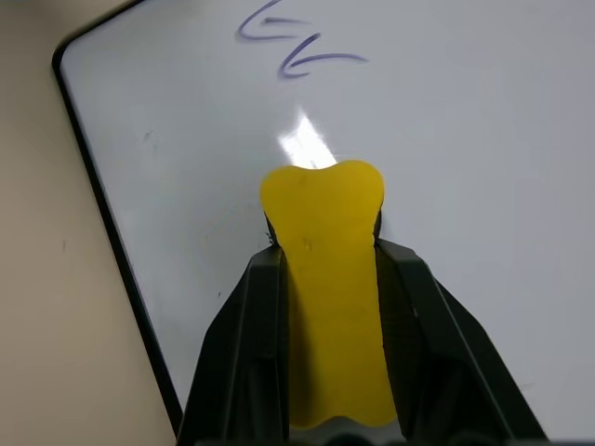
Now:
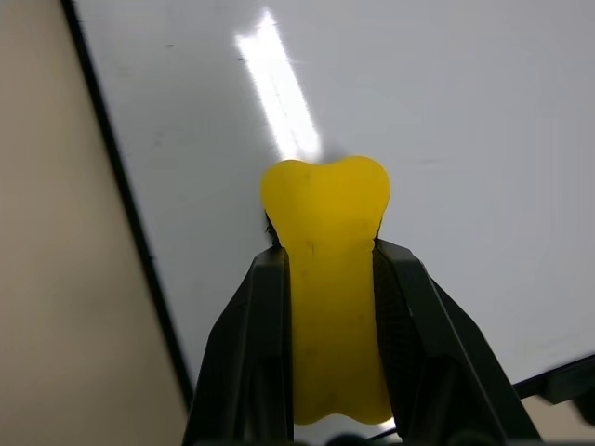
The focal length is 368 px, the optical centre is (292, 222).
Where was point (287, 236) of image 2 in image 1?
moved
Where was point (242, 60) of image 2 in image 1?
hidden
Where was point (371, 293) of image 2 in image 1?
moved
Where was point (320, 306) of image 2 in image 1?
moved
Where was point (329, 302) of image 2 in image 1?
moved
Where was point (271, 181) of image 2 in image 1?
moved
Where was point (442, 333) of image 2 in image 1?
on the gripper
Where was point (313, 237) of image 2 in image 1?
moved
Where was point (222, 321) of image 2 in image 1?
on the gripper
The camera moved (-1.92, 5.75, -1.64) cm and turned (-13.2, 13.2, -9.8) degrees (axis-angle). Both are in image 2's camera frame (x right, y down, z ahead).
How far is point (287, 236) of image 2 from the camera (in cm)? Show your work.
Same point in image 1: it moved, so can't triangulate
Estimated depth ≈ 9.1 cm
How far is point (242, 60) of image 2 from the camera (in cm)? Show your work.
Same point in image 1: hidden, so can't triangulate
Estimated depth ≈ 12.6 cm
